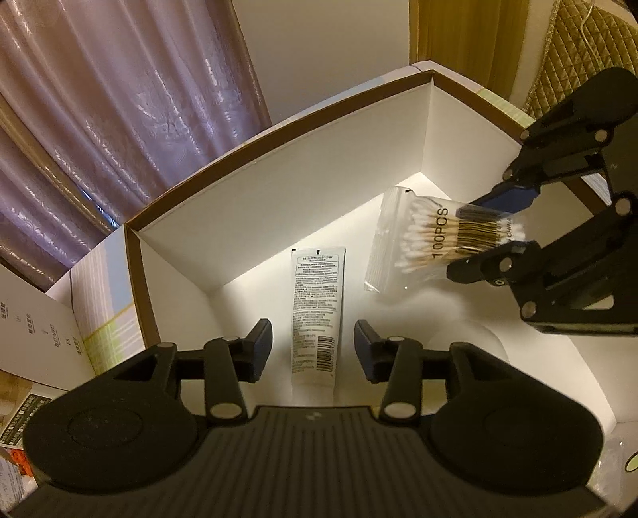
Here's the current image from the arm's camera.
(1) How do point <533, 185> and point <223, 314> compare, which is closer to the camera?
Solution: point <533, 185>
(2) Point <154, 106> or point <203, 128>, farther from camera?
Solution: point <203, 128>
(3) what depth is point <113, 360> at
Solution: approx. 238 millimeters
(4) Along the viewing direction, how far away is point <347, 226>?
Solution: approx. 270 millimeters
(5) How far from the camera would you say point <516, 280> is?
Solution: approx. 109 millimeters
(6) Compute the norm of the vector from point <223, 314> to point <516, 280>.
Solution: approx. 220 millimeters
